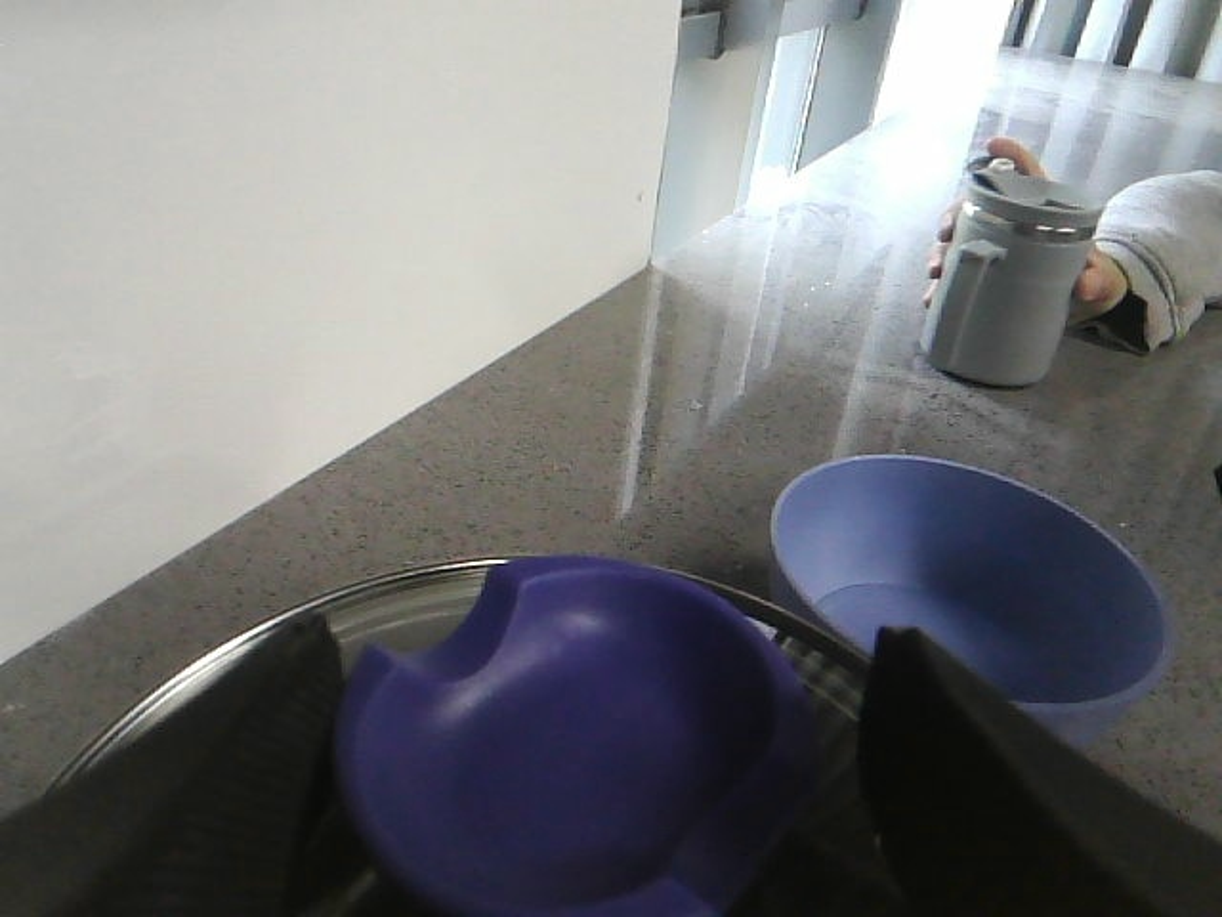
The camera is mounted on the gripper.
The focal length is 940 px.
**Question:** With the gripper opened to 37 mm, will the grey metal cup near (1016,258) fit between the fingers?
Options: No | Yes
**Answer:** No

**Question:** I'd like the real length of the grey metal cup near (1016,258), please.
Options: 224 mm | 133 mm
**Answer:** 133 mm

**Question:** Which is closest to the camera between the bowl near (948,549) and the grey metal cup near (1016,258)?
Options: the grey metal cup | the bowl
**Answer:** the bowl

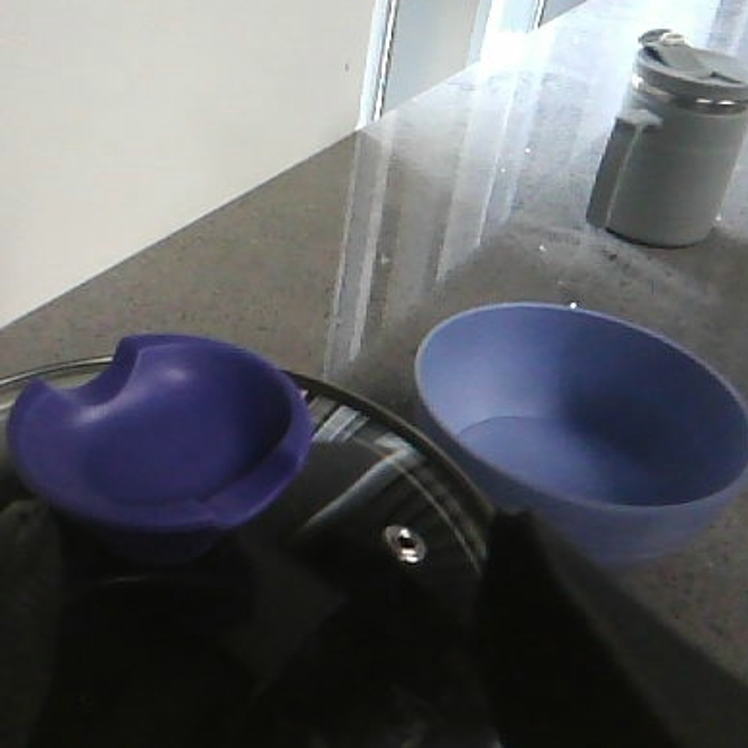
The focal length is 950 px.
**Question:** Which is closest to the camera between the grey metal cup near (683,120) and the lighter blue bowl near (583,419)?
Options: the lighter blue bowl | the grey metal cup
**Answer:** the lighter blue bowl

